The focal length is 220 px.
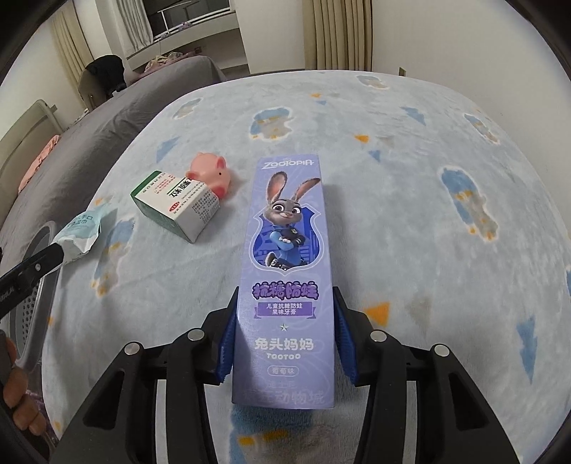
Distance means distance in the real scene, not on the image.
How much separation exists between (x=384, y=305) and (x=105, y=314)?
0.214 metres

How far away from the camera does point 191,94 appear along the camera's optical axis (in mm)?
374

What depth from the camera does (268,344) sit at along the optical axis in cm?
8.6

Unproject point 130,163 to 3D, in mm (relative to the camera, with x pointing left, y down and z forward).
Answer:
(230, -118, 248)

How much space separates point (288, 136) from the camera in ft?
0.702

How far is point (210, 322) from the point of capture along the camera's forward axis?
0.286 feet

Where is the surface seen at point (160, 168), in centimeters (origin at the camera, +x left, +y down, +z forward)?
(15.1, -9.0, 22.1)

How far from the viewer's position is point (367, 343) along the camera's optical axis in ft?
0.240

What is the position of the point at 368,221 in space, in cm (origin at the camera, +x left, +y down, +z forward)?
(-5.8, -1.5, 14.8)

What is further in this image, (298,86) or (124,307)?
(298,86)

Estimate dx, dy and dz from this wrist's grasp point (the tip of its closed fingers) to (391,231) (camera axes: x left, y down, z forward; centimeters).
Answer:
(-7.2, -4.5, 1.2)

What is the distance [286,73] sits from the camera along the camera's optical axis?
35.4 centimetres

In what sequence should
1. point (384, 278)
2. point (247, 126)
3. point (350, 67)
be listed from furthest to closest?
point (350, 67)
point (247, 126)
point (384, 278)

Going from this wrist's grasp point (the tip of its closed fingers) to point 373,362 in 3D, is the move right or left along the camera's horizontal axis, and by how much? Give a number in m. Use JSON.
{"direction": "right", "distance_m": 0.030}

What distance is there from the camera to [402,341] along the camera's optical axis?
10.4 centimetres

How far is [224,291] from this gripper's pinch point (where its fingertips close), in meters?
0.042

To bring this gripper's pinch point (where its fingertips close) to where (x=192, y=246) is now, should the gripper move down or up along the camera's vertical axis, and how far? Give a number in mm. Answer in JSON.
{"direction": "up", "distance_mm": 34}

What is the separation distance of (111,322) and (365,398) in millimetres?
192

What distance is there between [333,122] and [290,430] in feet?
0.919

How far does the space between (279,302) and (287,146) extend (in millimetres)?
165

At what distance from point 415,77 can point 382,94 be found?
0.801m

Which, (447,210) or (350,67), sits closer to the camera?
(447,210)

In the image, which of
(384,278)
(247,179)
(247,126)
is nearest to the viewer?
(384,278)

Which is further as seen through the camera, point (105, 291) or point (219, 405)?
point (105, 291)

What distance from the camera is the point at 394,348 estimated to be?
0.068 meters

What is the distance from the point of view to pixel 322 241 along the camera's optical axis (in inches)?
4.28

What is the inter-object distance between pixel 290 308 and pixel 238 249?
71mm
